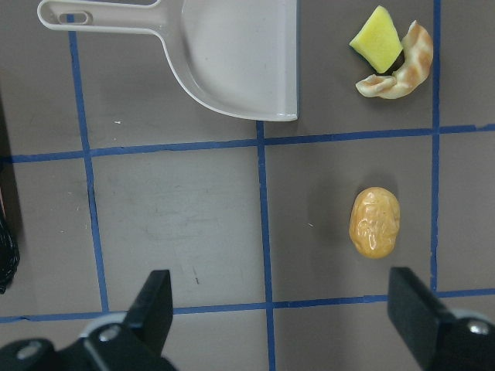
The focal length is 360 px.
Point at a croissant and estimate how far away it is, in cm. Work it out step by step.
Pixel: (413, 73)
Opposite edges: (377, 96), (431, 38)
Size in the image = sqrt((431 - 377)^2 + (96 - 38)^2) = 79 px
Physical size: about 9.6 cm
Depth = focal length * physical size / size in the image = 360 * 9.6 / 79 = 43.7 cm
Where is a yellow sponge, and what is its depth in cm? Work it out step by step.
Pixel: (377, 42)
Opposite edges: (363, 26), (398, 53)
Size in the image = sqrt((398 - 363)^2 + (53 - 26)^2) = 44 px
Physical size: about 5.6 cm
Depth = focal length * physical size / size in the image = 360 * 5.6 / 44 = 45.8 cm
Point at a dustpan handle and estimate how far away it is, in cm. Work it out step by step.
Pixel: (93, 15)
Opposite edges: (39, 17), (159, 17)
Size in the image = 159 - 39 = 120 px
Physical size: about 12.5 cm
Depth = focal length * physical size / size in the image = 360 * 12.5 / 120 = 37.5 cm
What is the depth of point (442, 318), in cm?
10.7
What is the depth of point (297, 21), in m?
0.473
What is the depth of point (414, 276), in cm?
13.1
